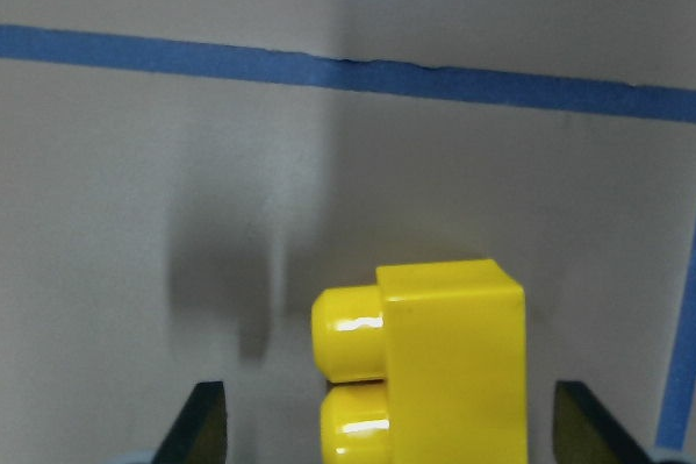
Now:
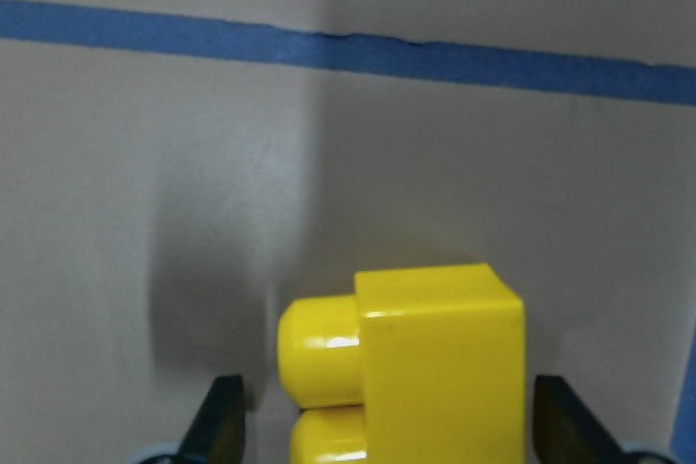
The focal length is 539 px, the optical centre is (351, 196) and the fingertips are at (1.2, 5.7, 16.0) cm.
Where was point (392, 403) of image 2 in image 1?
[412, 378]
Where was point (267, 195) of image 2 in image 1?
[300, 199]
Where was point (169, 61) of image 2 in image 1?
[217, 83]
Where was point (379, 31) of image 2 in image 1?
[397, 58]
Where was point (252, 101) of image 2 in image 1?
[288, 118]
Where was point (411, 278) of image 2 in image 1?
[426, 270]
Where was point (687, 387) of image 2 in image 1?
[673, 371]
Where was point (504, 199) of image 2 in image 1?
[507, 202]
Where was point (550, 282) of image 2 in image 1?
[548, 273]
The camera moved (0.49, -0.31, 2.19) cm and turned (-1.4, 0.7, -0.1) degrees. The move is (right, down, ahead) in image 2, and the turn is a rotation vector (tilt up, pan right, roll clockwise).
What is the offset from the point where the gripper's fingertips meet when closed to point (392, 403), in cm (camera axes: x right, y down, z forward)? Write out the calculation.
In image 1: (412, 378)
Lens distortion: small
With the camera's turn undone = (412, 378) rotated by (1.4, -0.7, 0.1) degrees = (405, 363)
Disparity in y = 363 − 403 = -40 px
Pixels from centre = 363 − 196 = 167 px
Depth = (focal length × move down − pixels from centre × move ahead) / disparity = (539 × (-0.31) − 167 × 2.19) / (-40) = (-167.09 − 365.73) / (-40) = -532.82 / (-40) = 13.3 cm
Right of the camera = (x − centre x) × depth / focal length = (392 − 351) × 13.3 / 539 = 1.0 cm
Down from the camera = (y − centre y) × depth / focal length = (403 − 196) × 13.3 / 539 = 5.1 cm
From the fingertips = (right, down, depth) − fingertips = (1.0, 5.1, 13.3) − (1.2, 5.7, 16.0) = (-0.2, -0.6, -2.7) cm
If I closed now, would that point be between the fingertips? maybe
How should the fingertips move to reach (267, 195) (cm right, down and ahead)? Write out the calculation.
In image 1: (300, 199)
Lens distortion: small
With the camera's turn undone = (300, 199) rotated by (1.4, -0.7, 0.1) degrees = (293, 186)
Disparity in x = 293 − 267 = 26 px
Pixels from centre = 293 − 351 = -58 px
Depth = (focal length × move right − pixels from centre × move ahead) / disparity = (539 × 0.49 − (-58) × 2.19) / 26 = (264.11 − (-127.02)) / 26 = 391.13 / 26 = 15.0 cm
Right of the camera = (x − centre x) × depth / focal length = (267 − 351) × 15.0 / 539 = -2.3 cm
Down from the camera = (y − centre y) × depth / focal length = (195 − 196) × 15.0 / 539 = 0.0 cm
From the fingertips = (right, down, depth) − fingertips = (-2.3, 0.0, 15.0) − (1.2, 5.7, 16.0) = (-3.5, -5.7, -1.0) cm
If I closed now, would that point be between the fingertips? no
